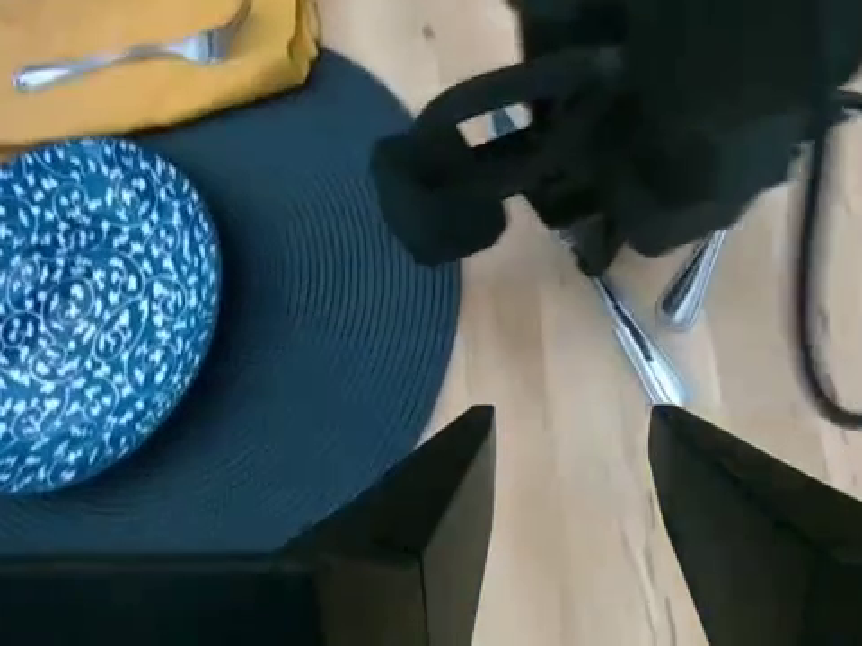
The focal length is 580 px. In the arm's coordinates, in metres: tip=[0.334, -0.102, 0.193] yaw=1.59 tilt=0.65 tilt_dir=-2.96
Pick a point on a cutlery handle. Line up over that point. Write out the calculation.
Cutlery handle: at (654, 368)
Spot straight below the gripper: (586, 469)
Error right in the image ≈ 0.036 m
Error up in the image ≈ 0.051 m
Image right, in the arm's axes = (cos(yaw), sin(yaw)) = (cos(1.59), sin(1.59)) = (-0.019, 1.000)
Image up, in the arm's axes = (-sin(yaw), cos(yaw)) = (-1.000, -0.019)
Move = error right × image right + error up × image up = 0.036 × (-0.019, 1.000) + 0.051 × (-1.000, -0.019) = (-0.052, 0.035) m
New position = tip + move = (0.334, -0.102) + (-0.052, 0.035) = (0.282, -0.067) m
Length of the move = √((-0.052)² + 0.035²) = 0.063 m
Lined up before moving (within 0.02 m)? 0.063 ≥ 0.02, so no
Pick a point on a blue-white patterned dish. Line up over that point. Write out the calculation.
Blue-white patterned dish: at (79, 270)
Spot straight below the gripper: (586, 469)
Error right in the image ≈ -0.306 m
Error up in the image ≈ 0.119 m
Image right, in the arm's axes = (cos(yaw), sin(yaw)) = (cos(1.59), sin(1.59)) = (-0.019, 1.000)
Image up, in the arm's axes = (-sin(yaw), cos(yaw)) = (-1.000, -0.019)
Move = error right × image right + error up × image up = -0.306 × (-0.019, 1.000) + 0.119 × (-1.000, -0.019) = (-0.113, -0.308) m
New position = tip + move = (0.334, -0.102) + (-0.113, -0.308) = (0.221, -0.410) m
Length of the move = √((-0.113)² + (-0.308)²) = 0.328 m
Lined up before moving (within 0.02 m)? 0.328 ≥ 0.02, so no
